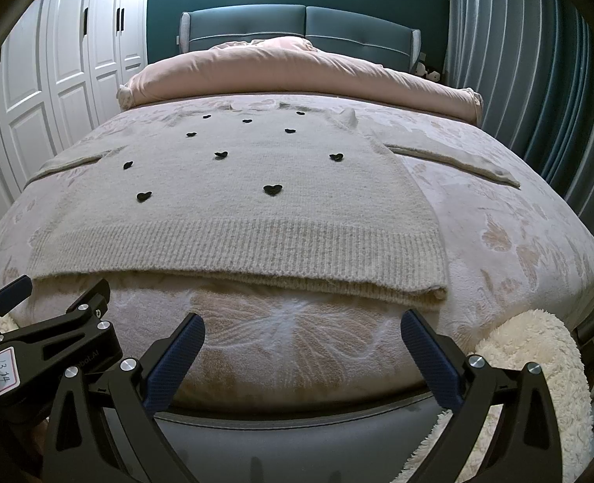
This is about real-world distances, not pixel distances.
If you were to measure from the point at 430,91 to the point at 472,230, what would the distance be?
0.954 m

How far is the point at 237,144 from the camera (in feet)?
1.135

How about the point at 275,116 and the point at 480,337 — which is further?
the point at 275,116

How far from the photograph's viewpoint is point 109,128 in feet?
1.692

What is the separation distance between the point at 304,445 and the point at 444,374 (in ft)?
0.366

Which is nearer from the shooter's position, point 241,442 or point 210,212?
point 241,442

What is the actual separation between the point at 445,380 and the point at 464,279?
0.168 metres

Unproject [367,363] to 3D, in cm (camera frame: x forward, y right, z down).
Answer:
(14.4, 4.8, 8.3)

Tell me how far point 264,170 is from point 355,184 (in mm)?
110

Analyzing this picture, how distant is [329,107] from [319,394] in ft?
2.296

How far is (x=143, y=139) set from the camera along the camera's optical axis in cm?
38.6

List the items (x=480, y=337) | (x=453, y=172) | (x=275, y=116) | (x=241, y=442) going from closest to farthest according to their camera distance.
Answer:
(x=241, y=442)
(x=480, y=337)
(x=453, y=172)
(x=275, y=116)

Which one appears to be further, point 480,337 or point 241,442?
point 480,337

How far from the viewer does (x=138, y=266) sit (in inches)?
6.59

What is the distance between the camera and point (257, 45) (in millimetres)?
1242

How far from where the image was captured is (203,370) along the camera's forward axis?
0.136 meters

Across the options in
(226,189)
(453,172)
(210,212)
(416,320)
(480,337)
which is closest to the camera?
(416,320)

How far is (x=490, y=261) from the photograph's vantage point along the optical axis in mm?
206

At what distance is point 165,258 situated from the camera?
6.89 inches

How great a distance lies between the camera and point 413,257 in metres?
0.180

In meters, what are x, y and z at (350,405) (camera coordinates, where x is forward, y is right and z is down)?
(0.138, 0.038, 0.116)

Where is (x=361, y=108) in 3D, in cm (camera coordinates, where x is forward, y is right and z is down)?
(66.2, 20.2, -42.2)

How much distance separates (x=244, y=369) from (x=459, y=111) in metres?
1.360
